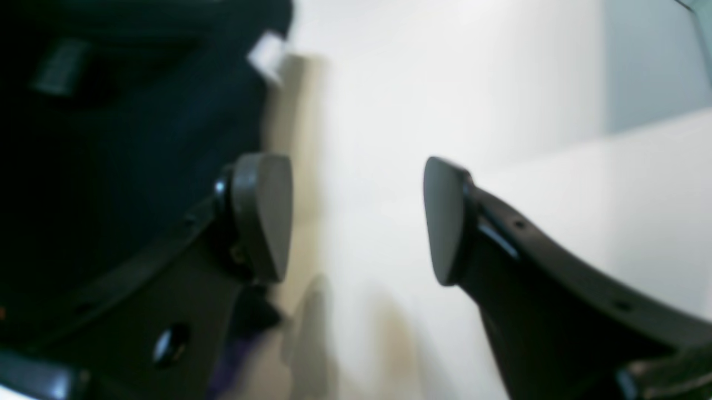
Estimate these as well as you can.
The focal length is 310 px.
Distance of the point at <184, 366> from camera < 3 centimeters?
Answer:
no
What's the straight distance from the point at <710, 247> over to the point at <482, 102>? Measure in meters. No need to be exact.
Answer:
~0.19 meters
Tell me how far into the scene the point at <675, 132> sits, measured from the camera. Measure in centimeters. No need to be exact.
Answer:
~23 centimeters
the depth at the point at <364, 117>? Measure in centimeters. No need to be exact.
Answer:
~21 centimeters
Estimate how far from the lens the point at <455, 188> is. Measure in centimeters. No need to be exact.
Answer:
~9 centimeters
